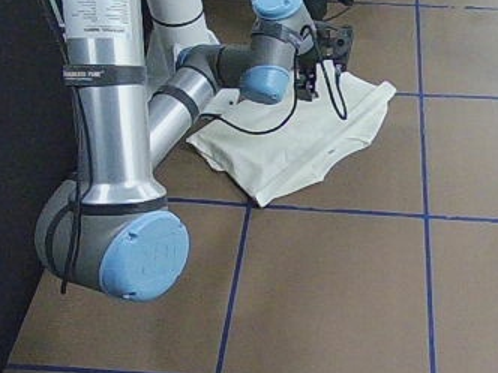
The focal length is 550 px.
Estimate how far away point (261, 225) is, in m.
1.218
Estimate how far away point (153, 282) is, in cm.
68.4
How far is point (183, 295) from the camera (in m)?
1.116
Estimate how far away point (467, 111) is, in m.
1.425
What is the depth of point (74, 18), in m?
0.607
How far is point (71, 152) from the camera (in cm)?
132.7
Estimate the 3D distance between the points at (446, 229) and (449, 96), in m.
0.428
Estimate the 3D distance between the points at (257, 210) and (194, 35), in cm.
45.1
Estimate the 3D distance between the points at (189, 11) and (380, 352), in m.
0.863
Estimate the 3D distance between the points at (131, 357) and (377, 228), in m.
0.564
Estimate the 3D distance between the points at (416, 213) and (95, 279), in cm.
75.2
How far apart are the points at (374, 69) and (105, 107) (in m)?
1.010
